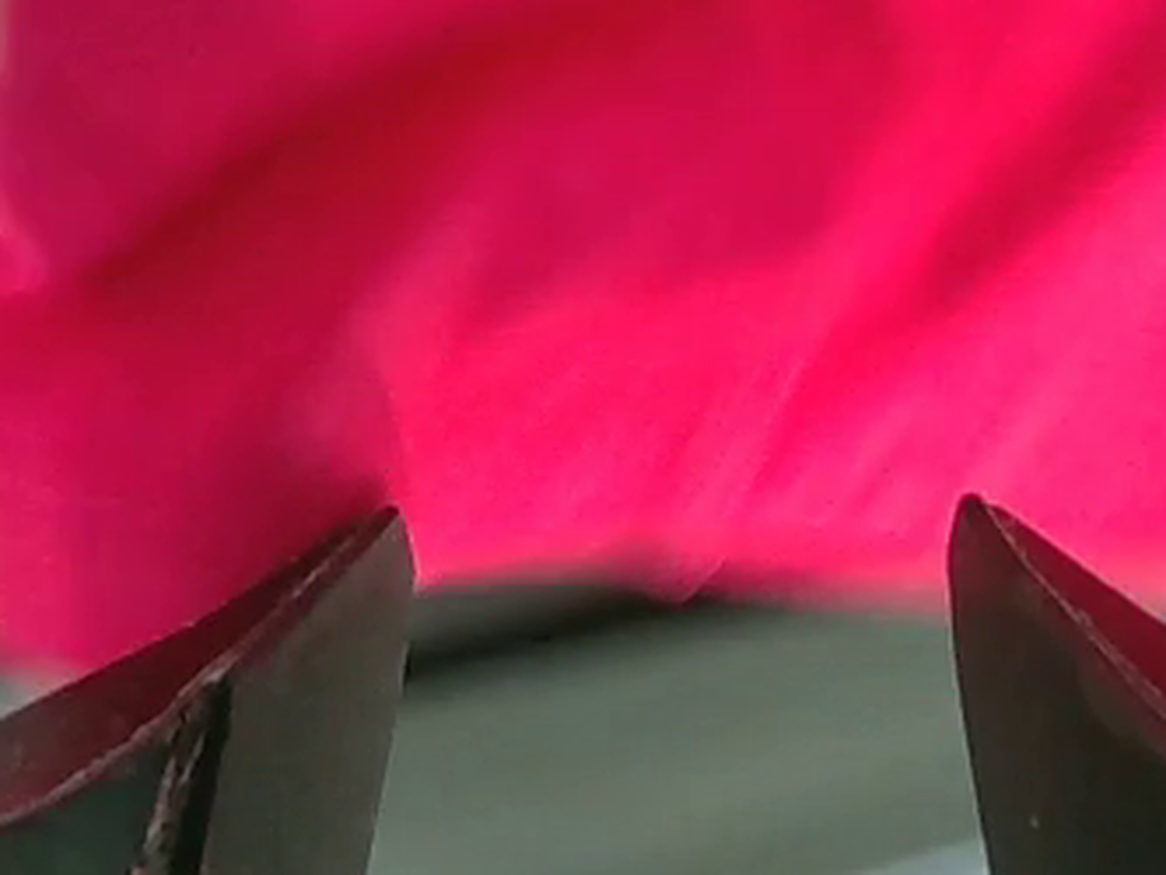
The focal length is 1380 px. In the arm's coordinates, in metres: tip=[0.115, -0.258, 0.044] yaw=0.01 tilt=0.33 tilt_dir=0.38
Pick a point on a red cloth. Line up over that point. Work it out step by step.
Red cloth: at (709, 47)
Where the gripper would land: (602, 372)
Error right in the image ≈ 0.014 m
Error up in the image ≈ 0.041 m
Image right, in the arm's axes = (cos(yaw), sin(yaw)) = (cos(0.01), sin(0.01)) = (1.000, 0.010)
Image up, in the arm's axes = (-sin(yaw), cos(yaw)) = (-0.010, 1.000)
Move = error right × image right + error up × image up = 0.014 × (1.000, 0.010) + 0.041 × (-0.010, 1.000) = (0.014, 0.041) m
New position = tip + move = (0.115, -0.258) + (0.014, 0.041) = (0.129, -0.217) m
Distance to move = √(0.014² + 0.041²) = 0.043 m
Lined up before the move (within 0.02 m)? 0.043 ≥ 0.02, so no
